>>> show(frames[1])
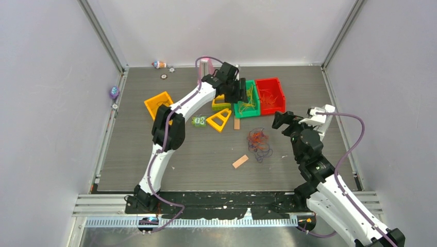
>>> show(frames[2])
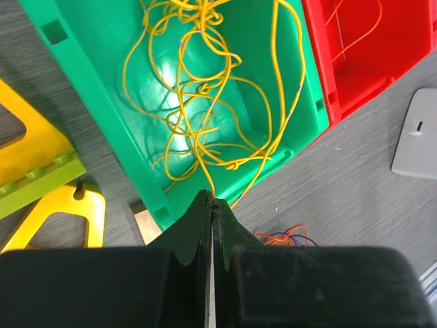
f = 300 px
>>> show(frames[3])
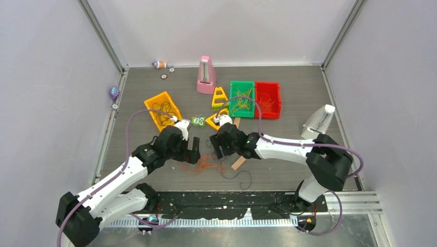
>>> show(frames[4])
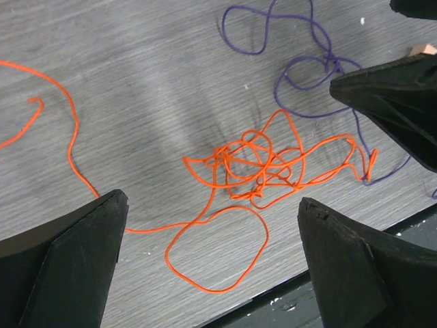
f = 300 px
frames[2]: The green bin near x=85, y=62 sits 109 mm from the camera.
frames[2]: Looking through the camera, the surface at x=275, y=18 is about 155 mm away.
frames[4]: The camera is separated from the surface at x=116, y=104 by 210 mm.
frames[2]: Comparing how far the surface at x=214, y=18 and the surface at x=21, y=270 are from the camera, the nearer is the surface at x=21, y=270.
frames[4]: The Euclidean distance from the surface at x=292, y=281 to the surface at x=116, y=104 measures 217 mm.
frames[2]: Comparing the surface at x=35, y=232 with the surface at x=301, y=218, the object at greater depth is the surface at x=301, y=218.
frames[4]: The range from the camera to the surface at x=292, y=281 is 274 mm.
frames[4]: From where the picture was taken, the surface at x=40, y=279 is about 75 mm away.
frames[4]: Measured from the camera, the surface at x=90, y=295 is 106 mm away.
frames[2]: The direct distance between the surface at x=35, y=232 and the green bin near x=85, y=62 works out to 121 mm.
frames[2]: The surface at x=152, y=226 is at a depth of 217 mm.
